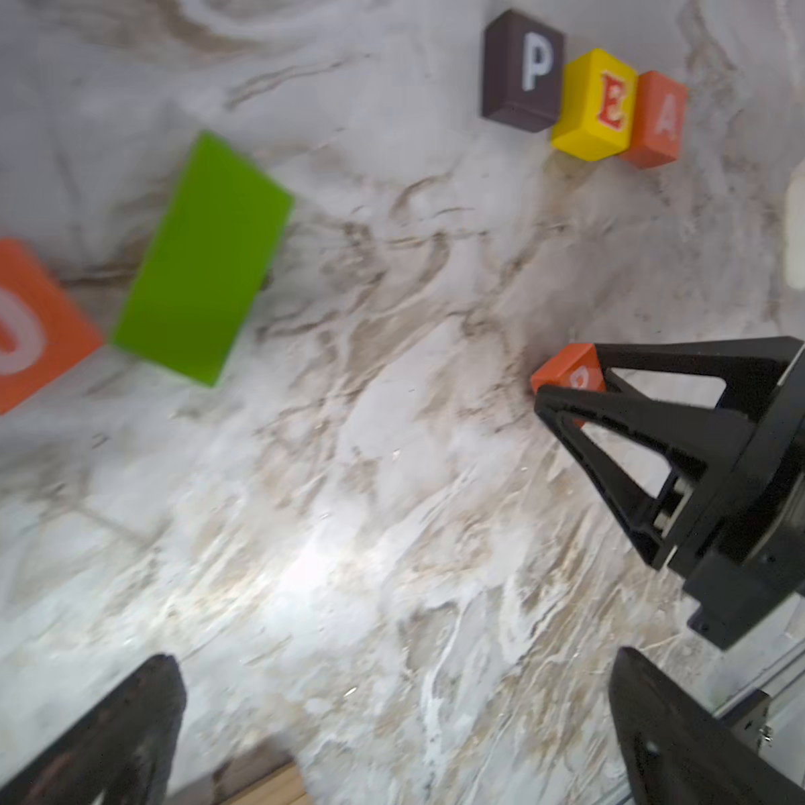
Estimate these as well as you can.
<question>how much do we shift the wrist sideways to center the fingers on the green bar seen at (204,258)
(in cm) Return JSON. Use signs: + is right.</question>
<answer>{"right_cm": -5.3}</answer>
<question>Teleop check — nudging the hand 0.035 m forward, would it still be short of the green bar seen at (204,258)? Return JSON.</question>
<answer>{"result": true}</answer>
